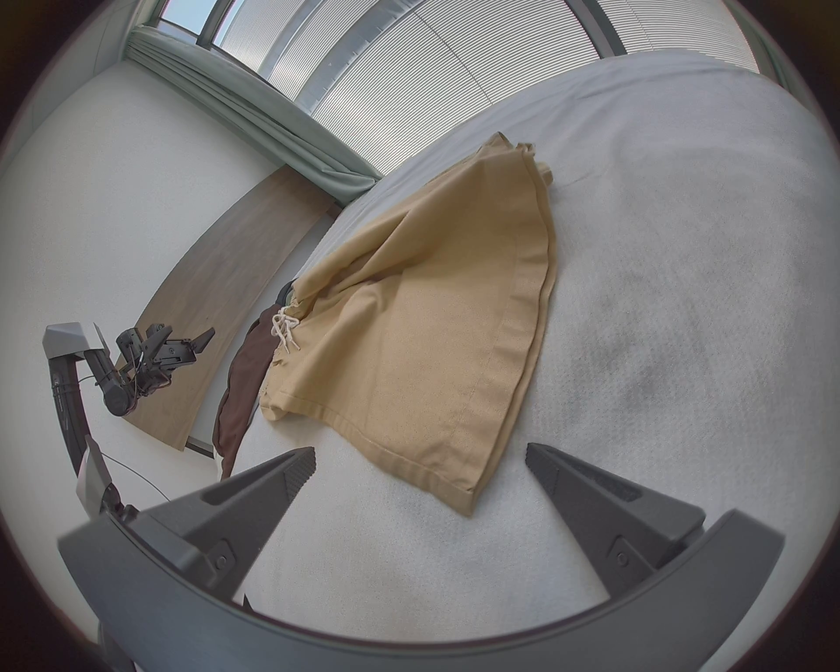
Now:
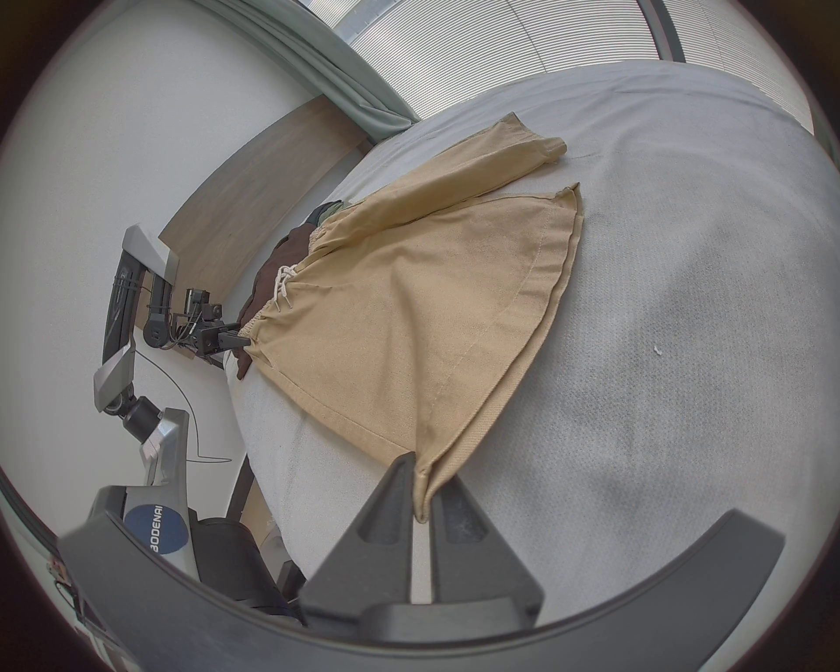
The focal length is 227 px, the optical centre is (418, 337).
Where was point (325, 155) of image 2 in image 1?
[295, 225]
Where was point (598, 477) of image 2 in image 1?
moved
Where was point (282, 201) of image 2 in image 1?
[256, 278]
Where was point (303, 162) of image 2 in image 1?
[274, 235]
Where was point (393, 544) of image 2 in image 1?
on the gripper
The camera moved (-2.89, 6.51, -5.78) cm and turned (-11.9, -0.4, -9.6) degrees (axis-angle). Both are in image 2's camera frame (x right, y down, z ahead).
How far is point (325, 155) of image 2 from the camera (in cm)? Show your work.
In image 1: (295, 225)
Lens distortion: too large to triangulate
Depth ≈ 95.0 cm
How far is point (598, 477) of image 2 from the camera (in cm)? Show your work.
In image 1: it moved, so can't triangulate
Depth ≈ 7.1 cm
